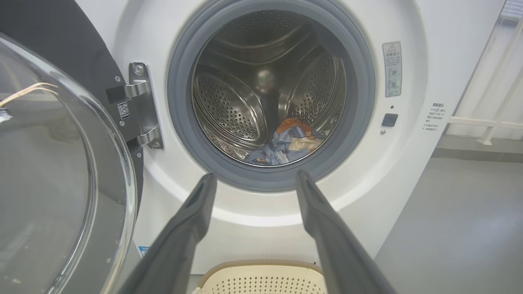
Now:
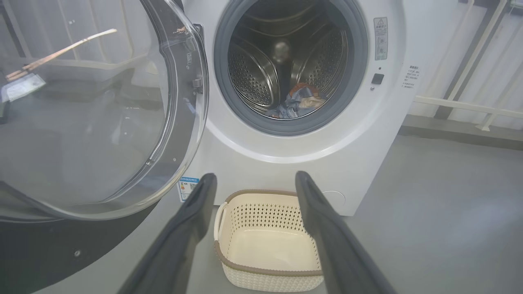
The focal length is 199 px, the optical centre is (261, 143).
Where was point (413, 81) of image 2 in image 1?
[437, 121]
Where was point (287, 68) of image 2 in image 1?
[273, 98]
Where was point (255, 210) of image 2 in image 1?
[242, 284]
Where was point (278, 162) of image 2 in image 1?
[267, 225]
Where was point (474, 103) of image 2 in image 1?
[474, 118]
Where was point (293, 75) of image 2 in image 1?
[280, 105]
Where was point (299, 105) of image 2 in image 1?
[289, 147]
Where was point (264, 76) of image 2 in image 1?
[247, 108]
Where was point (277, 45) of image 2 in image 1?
[260, 74]
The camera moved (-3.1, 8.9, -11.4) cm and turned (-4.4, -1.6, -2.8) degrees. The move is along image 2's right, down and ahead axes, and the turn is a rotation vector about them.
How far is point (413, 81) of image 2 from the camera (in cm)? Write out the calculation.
Same point in image 1: (437, 121)
Lens distortion: small
Corrected for the turn = (437, 121) rotated by (4.4, 1.6, 2.8) degrees = (450, 114)
Shift in x = 450 - 413 = 37 px
Pixels from centre = 450 - 261 = 189 px
Depth = (focal length × move right - pixels from centre × move ahead) / shift = (199 × (-3.1) - 189 × (-11.4)) / 37 = (-616.9 - (-2154.6)) / 37 = 1537.7 / 37 = 41.6 cm
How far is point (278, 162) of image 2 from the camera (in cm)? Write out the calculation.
Same point in image 1: (267, 225)
Lens distortion: small
Corrected for the turn = (267, 225) rotated by (4.4, 1.6, 2.8) degrees = (269, 208)
Shift in y = 208 - 162 = 46 px
Pixels from centre = 208 - 143 = 65 px
Depth = (focal length × move down - pixels from centre × move ahead) / shift = (199 × 8.9 - 65 × (-11.4)) / 46 = (1771.1 - (-741)) / 46 = 2512.1 / 46 = 54.6 cm
